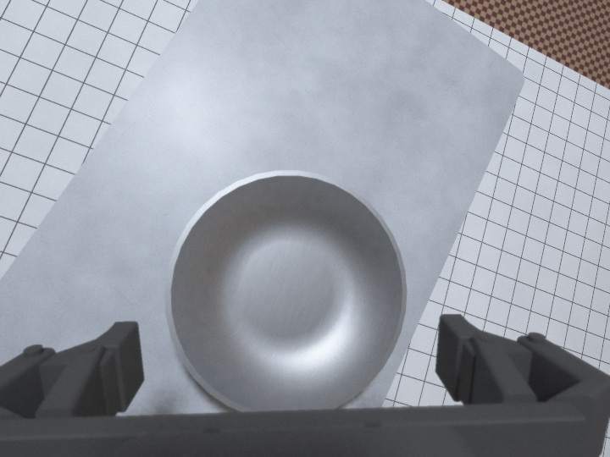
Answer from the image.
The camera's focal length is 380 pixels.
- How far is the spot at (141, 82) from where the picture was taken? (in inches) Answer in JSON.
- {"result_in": 9.0}
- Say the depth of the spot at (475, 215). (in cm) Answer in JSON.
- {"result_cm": 27.6}
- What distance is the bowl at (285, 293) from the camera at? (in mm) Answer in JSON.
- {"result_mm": 232}
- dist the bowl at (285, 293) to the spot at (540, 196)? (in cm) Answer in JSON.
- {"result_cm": 21.1}
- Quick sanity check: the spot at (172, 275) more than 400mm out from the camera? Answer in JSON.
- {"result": false}
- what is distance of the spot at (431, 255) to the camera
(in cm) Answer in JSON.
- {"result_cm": 26.3}
